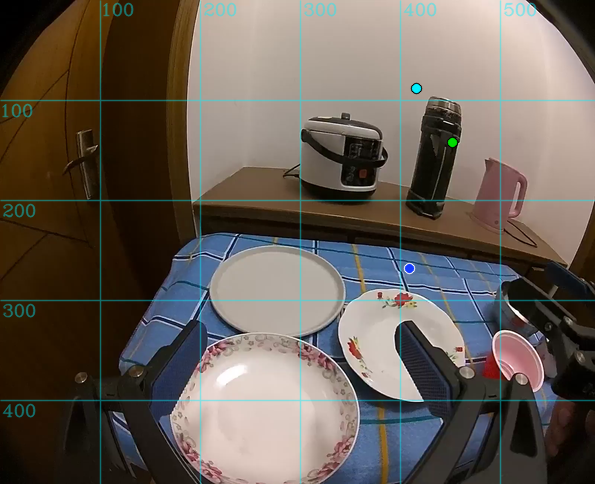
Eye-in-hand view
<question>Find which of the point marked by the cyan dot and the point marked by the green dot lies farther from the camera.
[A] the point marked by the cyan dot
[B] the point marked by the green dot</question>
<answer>[A] the point marked by the cyan dot</answer>
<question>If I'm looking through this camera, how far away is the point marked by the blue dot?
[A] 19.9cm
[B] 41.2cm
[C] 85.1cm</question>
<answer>[B] 41.2cm</answer>
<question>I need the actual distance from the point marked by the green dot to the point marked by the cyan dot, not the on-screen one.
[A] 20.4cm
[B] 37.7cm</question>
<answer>[B] 37.7cm</answer>
